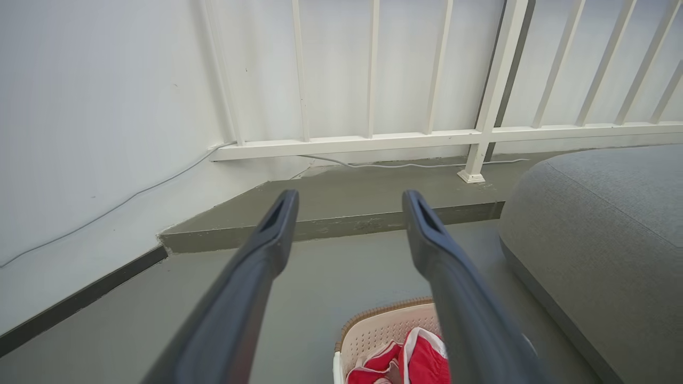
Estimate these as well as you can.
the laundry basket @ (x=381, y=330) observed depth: 0.468 m
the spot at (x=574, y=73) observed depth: 0.870 m
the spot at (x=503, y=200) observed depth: 0.834 m
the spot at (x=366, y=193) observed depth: 0.888 m
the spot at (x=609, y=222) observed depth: 0.401 m
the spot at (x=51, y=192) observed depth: 0.496 m
